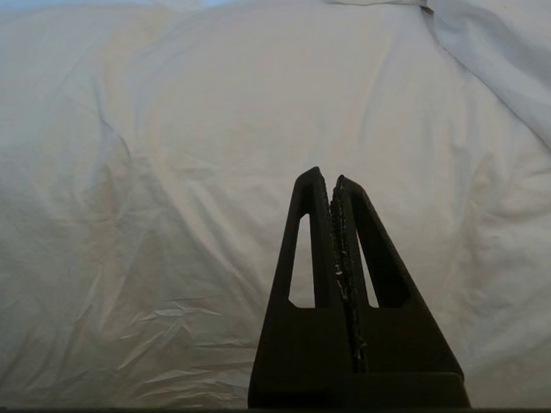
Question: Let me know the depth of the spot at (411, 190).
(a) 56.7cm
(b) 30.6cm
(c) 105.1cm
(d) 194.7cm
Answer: b

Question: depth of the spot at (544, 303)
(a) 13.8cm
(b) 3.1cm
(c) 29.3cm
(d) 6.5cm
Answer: c

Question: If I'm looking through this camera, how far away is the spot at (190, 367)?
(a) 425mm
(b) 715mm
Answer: a

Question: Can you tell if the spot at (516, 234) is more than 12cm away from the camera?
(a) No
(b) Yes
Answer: b

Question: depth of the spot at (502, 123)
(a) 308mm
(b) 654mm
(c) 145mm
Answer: a

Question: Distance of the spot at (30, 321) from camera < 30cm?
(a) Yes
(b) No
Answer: b

